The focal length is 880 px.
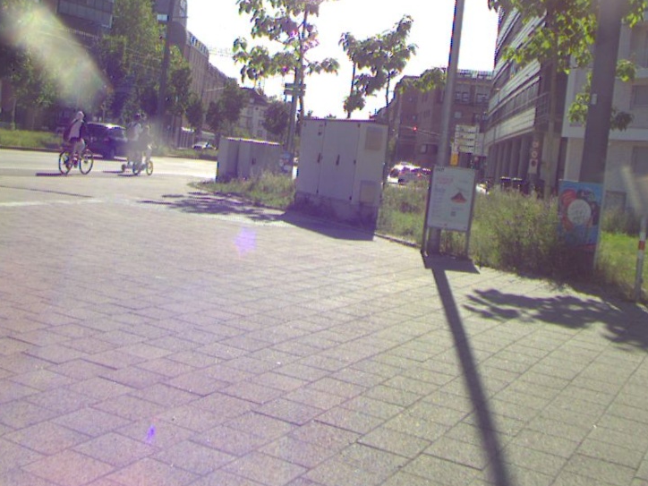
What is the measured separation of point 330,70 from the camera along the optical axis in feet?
74.6

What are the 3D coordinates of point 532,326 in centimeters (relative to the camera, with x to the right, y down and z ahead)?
(182, 69, 811)

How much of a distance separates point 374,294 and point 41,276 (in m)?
3.21

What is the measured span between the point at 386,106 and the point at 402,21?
10.2 ft

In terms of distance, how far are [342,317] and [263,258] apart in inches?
126

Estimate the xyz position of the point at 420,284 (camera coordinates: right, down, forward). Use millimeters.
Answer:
(1037, 422, 9911)

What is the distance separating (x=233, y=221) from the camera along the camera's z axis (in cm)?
1486

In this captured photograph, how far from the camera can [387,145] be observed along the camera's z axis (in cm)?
1672

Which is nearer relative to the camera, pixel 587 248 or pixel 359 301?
pixel 359 301

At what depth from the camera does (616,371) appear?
264 inches

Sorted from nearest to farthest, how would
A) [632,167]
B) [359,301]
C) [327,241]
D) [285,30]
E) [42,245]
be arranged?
1. [359,301]
2. [42,245]
3. [327,241]
4. [285,30]
5. [632,167]

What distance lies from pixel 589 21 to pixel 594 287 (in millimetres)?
5308

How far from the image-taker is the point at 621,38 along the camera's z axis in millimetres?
12187

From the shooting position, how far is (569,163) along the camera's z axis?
5108cm

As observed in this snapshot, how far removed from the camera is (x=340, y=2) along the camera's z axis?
24525mm

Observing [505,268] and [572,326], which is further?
[505,268]

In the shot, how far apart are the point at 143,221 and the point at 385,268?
418 cm

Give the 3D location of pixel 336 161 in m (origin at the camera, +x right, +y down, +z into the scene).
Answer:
(0.22, -1.54, 17.17)

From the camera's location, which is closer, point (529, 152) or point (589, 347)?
point (589, 347)

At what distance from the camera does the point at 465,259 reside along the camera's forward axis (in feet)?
41.5

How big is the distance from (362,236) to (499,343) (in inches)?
297

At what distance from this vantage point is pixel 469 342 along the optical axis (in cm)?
701

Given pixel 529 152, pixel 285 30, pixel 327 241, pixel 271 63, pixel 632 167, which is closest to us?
pixel 327 241
